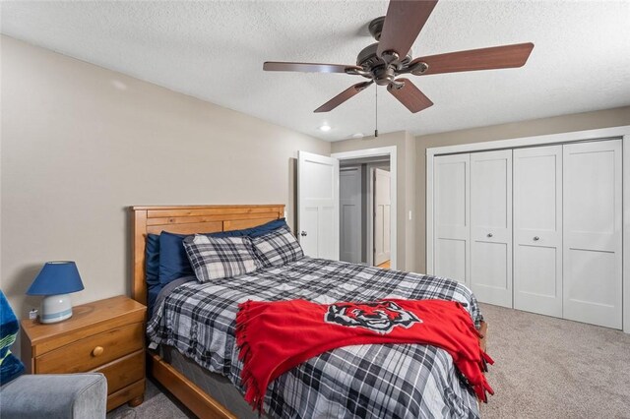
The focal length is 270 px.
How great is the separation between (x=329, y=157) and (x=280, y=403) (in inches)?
133

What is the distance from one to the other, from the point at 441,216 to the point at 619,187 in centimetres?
179

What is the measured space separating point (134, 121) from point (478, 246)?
418 cm

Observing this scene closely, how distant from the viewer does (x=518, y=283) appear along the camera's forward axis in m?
3.46

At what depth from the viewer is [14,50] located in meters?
1.71

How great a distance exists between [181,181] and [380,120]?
235 centimetres

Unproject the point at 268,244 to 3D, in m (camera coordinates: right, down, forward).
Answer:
(-0.47, 0.35, 2.74)

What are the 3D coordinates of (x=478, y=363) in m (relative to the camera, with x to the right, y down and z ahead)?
(0.78, 0.73, 1.30)

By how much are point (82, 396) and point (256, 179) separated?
8.24ft

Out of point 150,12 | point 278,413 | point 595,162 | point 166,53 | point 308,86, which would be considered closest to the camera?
point 278,413

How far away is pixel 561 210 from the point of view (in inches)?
125

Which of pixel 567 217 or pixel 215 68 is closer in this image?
pixel 215 68

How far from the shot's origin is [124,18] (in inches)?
60.4

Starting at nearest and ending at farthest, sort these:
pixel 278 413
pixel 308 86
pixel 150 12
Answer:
pixel 278 413 < pixel 150 12 < pixel 308 86

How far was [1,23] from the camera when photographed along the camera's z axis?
1573 mm

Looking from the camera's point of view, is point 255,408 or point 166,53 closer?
point 255,408

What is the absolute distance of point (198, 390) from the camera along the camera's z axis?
5.54 ft

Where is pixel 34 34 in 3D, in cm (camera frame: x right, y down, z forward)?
(-172, -107, 168)

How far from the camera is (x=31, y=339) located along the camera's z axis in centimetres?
145

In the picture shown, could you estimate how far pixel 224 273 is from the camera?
7.25 feet

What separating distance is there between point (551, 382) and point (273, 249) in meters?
2.48

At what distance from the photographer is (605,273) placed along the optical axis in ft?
9.77

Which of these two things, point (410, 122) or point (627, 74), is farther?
point (410, 122)
